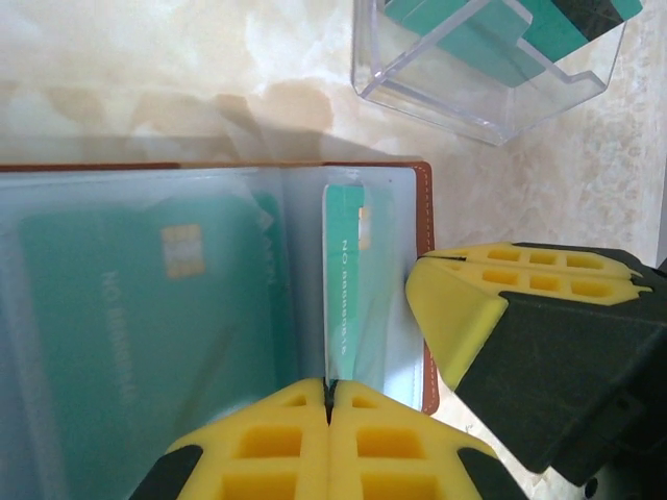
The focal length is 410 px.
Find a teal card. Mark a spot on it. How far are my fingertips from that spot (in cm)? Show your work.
Where the fingertips would meet: pixel (330, 403), depth ≈ 9.4 cm
Teal card: pixel (161, 304), depth ≈ 9.4 cm
Forward = object depth − fingertip depth = 9.4 − 9.4 = 0.0 cm
Right of the fingertips ≈ -3.9 cm
Down from the fingertips ≈ -2.3 cm
Distance = √(forward² + right² + down²) = √(0.0² + (-3.9)² + (-2.3)²) = 4.5 cm
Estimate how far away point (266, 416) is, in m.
0.074
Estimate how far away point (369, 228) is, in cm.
12.4
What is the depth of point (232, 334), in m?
0.108
